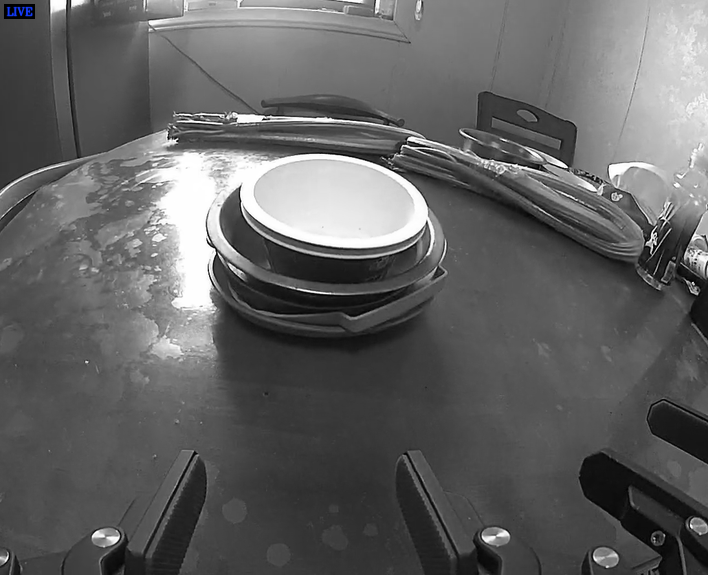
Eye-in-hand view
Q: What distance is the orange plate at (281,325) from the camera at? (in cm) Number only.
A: 21.5
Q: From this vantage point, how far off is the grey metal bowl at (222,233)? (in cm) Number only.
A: 22.0
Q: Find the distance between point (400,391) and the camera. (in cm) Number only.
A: 22.8
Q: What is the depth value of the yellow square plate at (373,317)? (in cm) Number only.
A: 21.5
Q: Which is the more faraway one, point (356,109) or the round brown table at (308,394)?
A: point (356,109)
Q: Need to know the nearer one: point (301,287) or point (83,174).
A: point (301,287)
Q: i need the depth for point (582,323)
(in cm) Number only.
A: 33.8
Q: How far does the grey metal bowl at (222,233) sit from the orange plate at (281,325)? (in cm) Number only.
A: 6.4
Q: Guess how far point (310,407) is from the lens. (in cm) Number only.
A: 20.6
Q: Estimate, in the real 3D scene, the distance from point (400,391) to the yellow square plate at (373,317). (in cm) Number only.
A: 5.0
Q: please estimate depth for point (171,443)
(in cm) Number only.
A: 17.0
